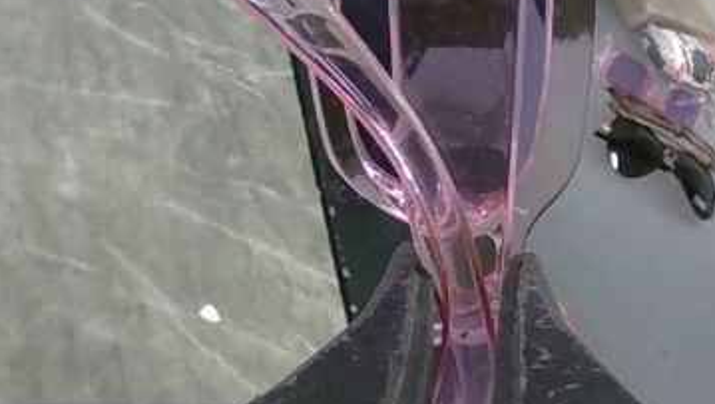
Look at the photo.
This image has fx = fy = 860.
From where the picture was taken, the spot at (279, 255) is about 44.6 centimetres away.
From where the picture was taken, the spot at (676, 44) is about 83.0 centimetres away.
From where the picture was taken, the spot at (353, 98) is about 12.9 centimetres away.
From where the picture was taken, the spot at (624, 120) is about 71.3 centimetres away.
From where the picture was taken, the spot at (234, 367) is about 39.6 centimetres away.
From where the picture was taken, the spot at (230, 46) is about 50.9 centimetres away.
